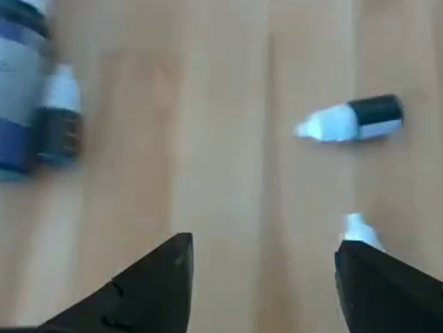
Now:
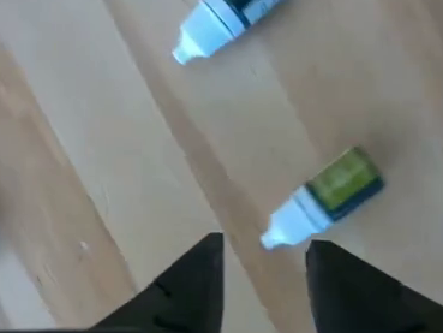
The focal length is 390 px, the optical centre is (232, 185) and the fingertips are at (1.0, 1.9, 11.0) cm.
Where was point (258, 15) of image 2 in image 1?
[370, 134]
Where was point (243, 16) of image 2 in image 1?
[359, 129]
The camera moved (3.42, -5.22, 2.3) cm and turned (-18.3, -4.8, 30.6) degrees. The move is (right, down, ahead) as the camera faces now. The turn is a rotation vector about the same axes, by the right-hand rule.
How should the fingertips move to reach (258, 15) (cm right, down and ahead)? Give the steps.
In image 1: (370, 134)
Lens distortion: small
With the camera's turn undone = (370, 134) rotated by (18.3, 4.8, -30.6) degrees = (338, -89)
Disparity in y = -89 - 15 = -104 px
Pixels from centre = -89 - 185 = -274 px
Depth = (focal length · move down - pixels from centre · move ahead) / disparity = (390 · (-5.22) - (-274) · 2.3) / (-104) = (-2035.8 - (-630.2)) / (-104) = -1405.6 / (-104) = 13.5 cm
Right of the camera = (x - centre x) · depth / focal length = (258 - 232) · 13.5 / 390 = 0.9 cm
Down from the camera = (y - centre y) · depth / focal length = (15 - 185) · 13.5 / 390 = -5.9 cm
Offset = (right, down, depth) - fingertips = (0.9, -5.9, 13.5) - (1.0, 1.9, 11.0) = (-0.1, -7.8, 2.5) cm
Between the fingers? no
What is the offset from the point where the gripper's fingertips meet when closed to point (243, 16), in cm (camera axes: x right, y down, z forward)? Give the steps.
In image 1: (359, 129)
Lens distortion: small
With the camera's turn undone = (359, 129) rotated by (18.3, 4.8, -30.6) degrees = (324, -87)
Disparity in y = -87 - 16 = -103 px
Pixels from centre = -87 - 185 = -272 px
Depth = (focal length · move down - pixels from centre · move ahead) / disparity = (390 · (-5.22) - (-272) · 2.3) / (-103) = (-2035.8 - (-625.6)) / (-103) = -1410.2 / (-103) = 13.7 cm
Right of the camera = (x - centre x) · depth / focal length = (243 - 232) · 13.7 / 390 = 0.4 cm
Down from the camera = (y - centre y) · depth / focal length = (16 - 185) · 13.7 / 390 = -5.9 cm
Offset = (right, down, depth) - fingertips = (0.4, -5.9, 13.7) - (1.0, 1.9, 11.0) = (-0.6, -7.8, 2.7) cm
Between the fingers? no
